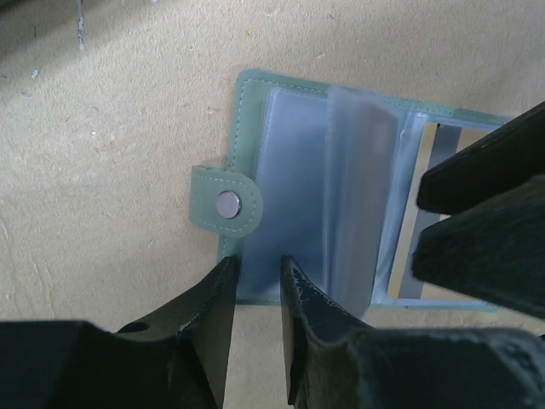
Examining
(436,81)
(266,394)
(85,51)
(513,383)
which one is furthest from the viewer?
(266,394)

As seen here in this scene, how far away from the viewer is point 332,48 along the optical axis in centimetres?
13.8

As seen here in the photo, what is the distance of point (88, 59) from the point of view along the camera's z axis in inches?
4.83

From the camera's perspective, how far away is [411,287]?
168mm

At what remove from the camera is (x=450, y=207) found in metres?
0.105

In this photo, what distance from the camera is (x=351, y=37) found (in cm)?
13.9

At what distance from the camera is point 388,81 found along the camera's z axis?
0.481ft

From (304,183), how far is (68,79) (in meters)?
0.099

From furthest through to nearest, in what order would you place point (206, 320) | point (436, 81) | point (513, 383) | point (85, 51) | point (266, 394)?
1. point (266, 394)
2. point (436, 81)
3. point (85, 51)
4. point (206, 320)
5. point (513, 383)

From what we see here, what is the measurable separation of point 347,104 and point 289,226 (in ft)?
0.183

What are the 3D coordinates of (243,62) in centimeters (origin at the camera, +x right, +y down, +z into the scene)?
(-1.3, -5.8, 13.3)

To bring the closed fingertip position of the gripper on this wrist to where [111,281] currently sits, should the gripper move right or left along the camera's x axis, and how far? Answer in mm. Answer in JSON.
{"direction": "left", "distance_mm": 65}

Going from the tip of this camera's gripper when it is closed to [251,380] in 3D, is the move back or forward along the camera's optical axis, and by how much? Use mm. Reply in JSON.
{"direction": "forward", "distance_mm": 26}

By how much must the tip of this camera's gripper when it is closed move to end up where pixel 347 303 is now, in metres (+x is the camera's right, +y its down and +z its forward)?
(0.042, 0.021, 0.011)

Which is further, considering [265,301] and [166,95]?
[265,301]

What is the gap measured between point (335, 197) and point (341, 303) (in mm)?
53

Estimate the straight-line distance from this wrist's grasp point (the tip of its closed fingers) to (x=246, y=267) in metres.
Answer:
0.006

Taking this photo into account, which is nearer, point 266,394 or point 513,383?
point 513,383

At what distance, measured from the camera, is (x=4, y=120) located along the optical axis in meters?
0.123

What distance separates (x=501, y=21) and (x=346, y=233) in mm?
120

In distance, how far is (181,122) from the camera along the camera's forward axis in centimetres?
13.5

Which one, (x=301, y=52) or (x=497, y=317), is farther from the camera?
(x=497, y=317)

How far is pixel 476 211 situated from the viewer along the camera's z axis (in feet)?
0.223

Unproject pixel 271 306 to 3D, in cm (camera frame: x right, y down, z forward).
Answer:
(-0.3, 4.9, 16.4)

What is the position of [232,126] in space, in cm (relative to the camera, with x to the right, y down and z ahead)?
(-1.8, -3.4, 13.8)

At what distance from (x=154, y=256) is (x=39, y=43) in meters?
0.091
